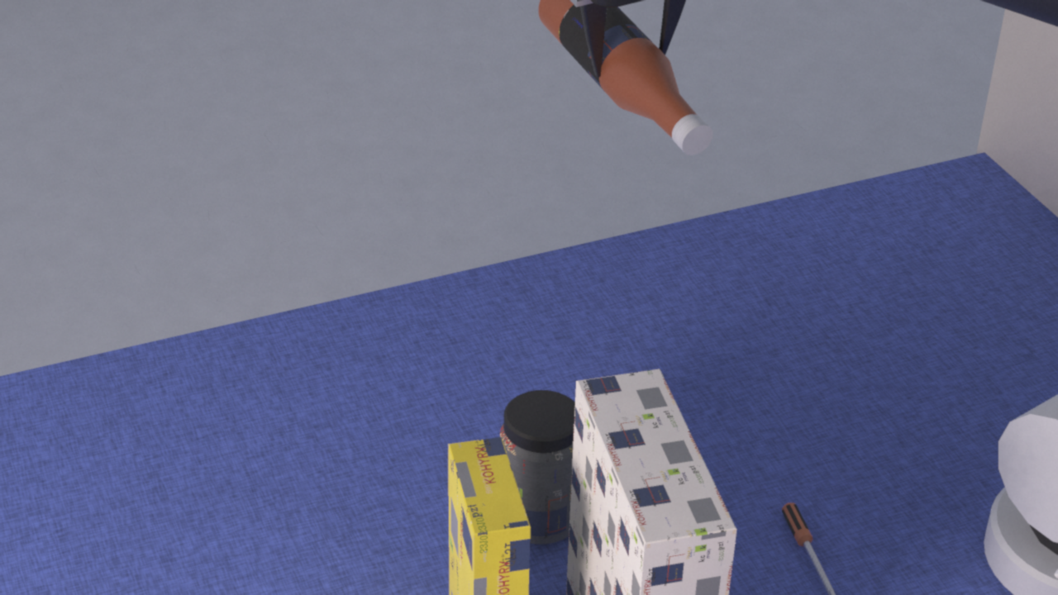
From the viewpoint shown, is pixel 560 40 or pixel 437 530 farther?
pixel 560 40

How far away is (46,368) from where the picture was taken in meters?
1.518

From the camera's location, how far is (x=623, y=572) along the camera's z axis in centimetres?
114.0

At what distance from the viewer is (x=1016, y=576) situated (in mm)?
1320

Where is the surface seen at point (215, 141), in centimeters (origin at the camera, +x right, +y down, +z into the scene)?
(-58.3, -28.9, 337.9)

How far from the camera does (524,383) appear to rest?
151.6cm

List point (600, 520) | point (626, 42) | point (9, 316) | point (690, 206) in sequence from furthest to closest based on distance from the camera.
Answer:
point (690, 206) → point (9, 316) → point (626, 42) → point (600, 520)

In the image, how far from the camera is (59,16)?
3747 mm

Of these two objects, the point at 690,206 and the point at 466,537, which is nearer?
the point at 466,537

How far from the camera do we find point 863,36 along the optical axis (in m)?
3.751

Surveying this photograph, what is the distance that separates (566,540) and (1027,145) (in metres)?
0.674

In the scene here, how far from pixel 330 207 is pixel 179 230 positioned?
26.5 centimetres

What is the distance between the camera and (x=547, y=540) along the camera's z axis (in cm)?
135.6

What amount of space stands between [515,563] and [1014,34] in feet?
2.755

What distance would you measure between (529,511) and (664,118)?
1.256 feet

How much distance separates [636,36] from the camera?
158.2cm

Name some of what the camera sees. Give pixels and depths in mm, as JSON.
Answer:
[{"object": "screwdriver", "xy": [804, 540], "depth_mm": 1361}, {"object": "jar", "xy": [541, 459], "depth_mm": 1308}]

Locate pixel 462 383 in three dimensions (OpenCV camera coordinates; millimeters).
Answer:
(-55, 71, 1514)
